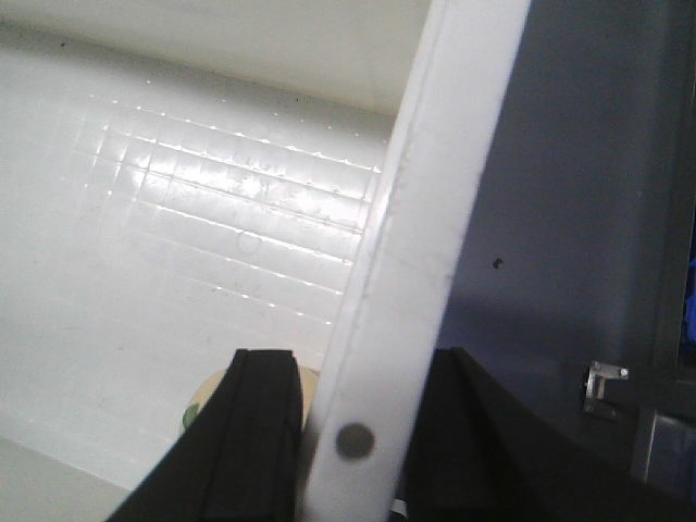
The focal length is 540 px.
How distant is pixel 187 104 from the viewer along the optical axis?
1.087ft

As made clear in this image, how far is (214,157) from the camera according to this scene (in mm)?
324

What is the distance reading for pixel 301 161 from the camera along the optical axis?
1.041 feet

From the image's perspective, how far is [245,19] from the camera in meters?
0.25

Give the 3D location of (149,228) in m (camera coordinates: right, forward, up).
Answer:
(-0.119, 0.326, 0.009)

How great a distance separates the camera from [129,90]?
0.34 m

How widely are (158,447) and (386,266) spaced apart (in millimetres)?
289

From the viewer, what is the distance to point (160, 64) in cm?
33.9

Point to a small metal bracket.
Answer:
(603,370)

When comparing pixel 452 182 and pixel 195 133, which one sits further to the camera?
pixel 195 133

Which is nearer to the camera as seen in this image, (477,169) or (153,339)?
(477,169)

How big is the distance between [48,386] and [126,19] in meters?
0.23

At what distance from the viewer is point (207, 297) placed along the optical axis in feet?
1.05

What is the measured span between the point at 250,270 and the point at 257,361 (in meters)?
0.21

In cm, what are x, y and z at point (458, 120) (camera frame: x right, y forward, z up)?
(1.8, 8.9, 2.0)

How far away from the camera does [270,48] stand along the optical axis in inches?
10.72

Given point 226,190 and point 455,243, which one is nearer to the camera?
point 455,243
